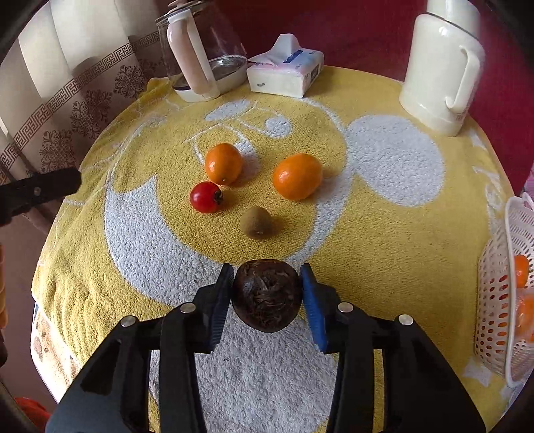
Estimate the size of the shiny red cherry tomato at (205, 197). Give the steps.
Real span ≈ 2.9 cm
Endpoints: (200, 212), (211, 182)
Span in pixels = √((211 - 200)² + (212 - 182)²) = 32 px
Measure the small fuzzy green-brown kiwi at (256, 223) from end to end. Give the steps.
Real span ≈ 2.7 cm
Endpoints: (248, 208), (264, 238)
Span in pixels = √((264 - 248)² + (238 - 208)²) = 34 px
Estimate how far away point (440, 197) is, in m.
0.157
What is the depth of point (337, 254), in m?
0.152
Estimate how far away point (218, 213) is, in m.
0.186
